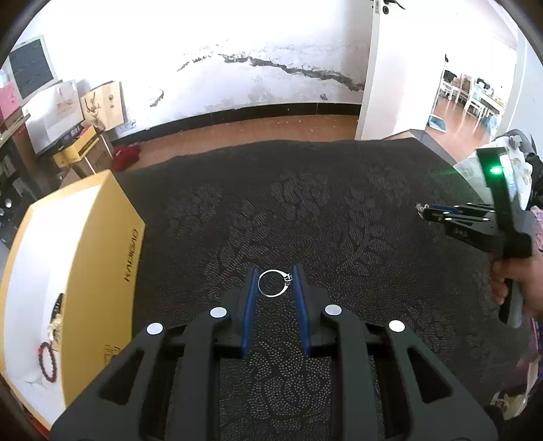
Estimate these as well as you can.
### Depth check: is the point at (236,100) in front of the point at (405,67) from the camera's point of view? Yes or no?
no

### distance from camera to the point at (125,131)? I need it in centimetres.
123.3

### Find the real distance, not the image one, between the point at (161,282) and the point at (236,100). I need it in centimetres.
141.9

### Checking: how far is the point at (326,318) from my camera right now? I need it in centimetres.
7.4

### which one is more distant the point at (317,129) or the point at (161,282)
point at (317,129)

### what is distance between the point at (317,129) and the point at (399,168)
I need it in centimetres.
109.7

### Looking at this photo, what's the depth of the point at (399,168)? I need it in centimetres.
34.6

